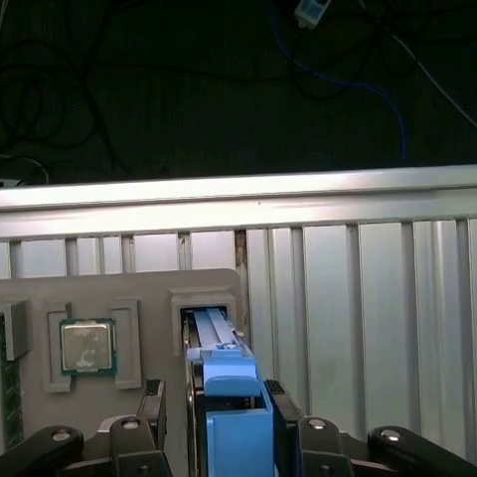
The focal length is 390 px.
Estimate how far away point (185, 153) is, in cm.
110.2
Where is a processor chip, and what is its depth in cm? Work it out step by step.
Position in the image: (88, 353)
Edge pixels: (87, 320), (88, 373)
Span in pixels = √((88 − 87)² + (373 − 320)²) = 53 px
Real span ≈ 3.6 cm
Distance from the camera = focal length × real span ÷ span in pixels = 390 × 3.6 ÷ 53 = 26.5 cm
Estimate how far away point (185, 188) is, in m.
0.277
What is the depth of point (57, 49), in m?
1.106
